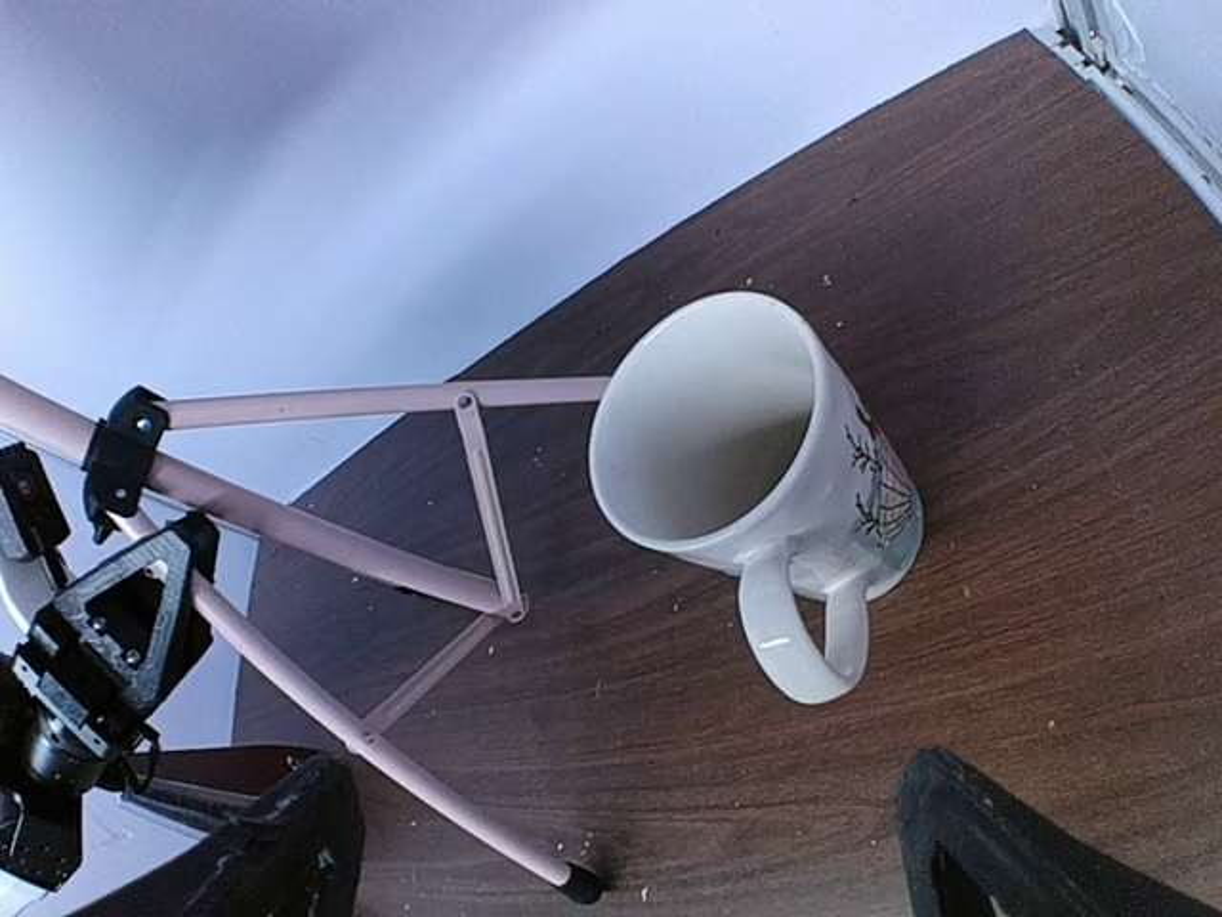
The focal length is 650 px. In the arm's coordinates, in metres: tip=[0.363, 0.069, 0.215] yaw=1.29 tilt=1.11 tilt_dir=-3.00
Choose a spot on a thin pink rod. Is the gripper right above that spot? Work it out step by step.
Thin pink rod: at (218, 415)
Where the gripper would land: (942, 775)
Offset right in the picture ≈ -0.195 m
Offset up in the picture ≈ 0.145 m
Picture right, in the arm's axes = (cos(yaw), sin(yaw)) = (cos(1.29), sin(1.29)) = (0.277, 0.961)
Picture up, in the arm's axes = (-sin(yaw), cos(yaw)) = (-0.961, 0.277)
Move = offset right · picture right + offset up · picture up = -0.195 · (0.277, 0.961) + 0.145 · (-0.961, 0.277) = (-0.193, -0.147) m
Goal = tip + move = (0.363, 0.069) + (-0.193, -0.147) = (0.170, -0.078) m
Distance to move = √((-0.193)² + (-0.147)²) = 0.243 m
Lined up (within 0.02 m)? 0.243 ≥ 0.02, so no
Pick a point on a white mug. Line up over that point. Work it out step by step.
White mug: at (739, 459)
Where the gripper would land: (942, 775)
Offset right in the picture ≈ -0.040 m
Offset up in the picture ≈ 0.134 m
Picture right, in the arm's axes = (cos(yaw), sin(yaw)) = (cos(1.29), sin(1.29)) = (0.277, 0.961)
Picture up, in the arm's axes = (-sin(yaw), cos(yaw)) = (-0.961, 0.277)
Move = offset right · picture right + offset up · picture up = -0.040 · (0.277, 0.961) + 0.134 · (-0.961, 0.277) = (-0.140, -0.001) m
Goal = tip + move = (0.363, 0.069) + (-0.140, -0.001) = (0.223, 0.068) m
Distance to move = √((-0.140)² + (-0.001)²) = 0.140 m
Already lined up (within 0.02 m)? 0.140 ≥ 0.02, so no
